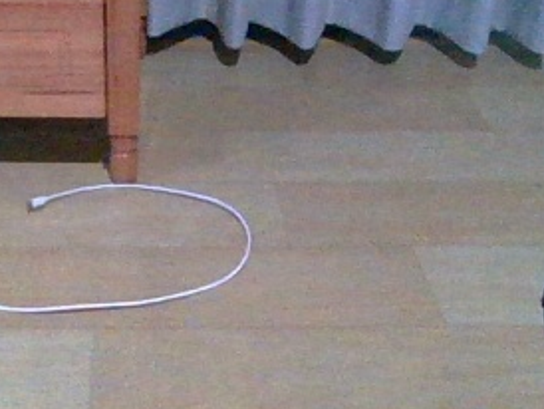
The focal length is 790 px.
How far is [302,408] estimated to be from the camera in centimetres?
78.9

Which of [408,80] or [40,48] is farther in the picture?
[408,80]

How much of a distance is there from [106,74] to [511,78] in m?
0.715

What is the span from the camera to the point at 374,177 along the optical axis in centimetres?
109.4

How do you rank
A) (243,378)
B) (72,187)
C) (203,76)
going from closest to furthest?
1. (243,378)
2. (72,187)
3. (203,76)

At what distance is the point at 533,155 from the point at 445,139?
0.387ft

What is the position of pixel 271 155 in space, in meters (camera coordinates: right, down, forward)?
(-0.003, -0.069, 1.111)

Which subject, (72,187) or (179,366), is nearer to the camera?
(179,366)

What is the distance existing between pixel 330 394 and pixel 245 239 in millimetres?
234

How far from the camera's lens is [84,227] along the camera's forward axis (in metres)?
0.962

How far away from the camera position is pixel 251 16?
3.792 feet

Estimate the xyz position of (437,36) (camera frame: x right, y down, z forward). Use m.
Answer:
(0.289, -0.298, 1.427)

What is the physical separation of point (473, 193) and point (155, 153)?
0.425 metres

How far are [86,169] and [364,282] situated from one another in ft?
1.288

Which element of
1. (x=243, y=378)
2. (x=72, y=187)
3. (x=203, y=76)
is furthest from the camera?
(x=203, y=76)

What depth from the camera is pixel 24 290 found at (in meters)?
0.866

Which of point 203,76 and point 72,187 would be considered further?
point 203,76

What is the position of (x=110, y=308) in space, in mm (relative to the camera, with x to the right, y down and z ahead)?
(-176, 113, 861)

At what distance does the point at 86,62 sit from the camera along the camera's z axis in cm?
90.0

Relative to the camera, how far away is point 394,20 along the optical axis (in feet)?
3.715

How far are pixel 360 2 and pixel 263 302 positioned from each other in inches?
18.95

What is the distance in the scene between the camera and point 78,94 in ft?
3.043

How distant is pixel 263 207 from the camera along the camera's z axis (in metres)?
1.024
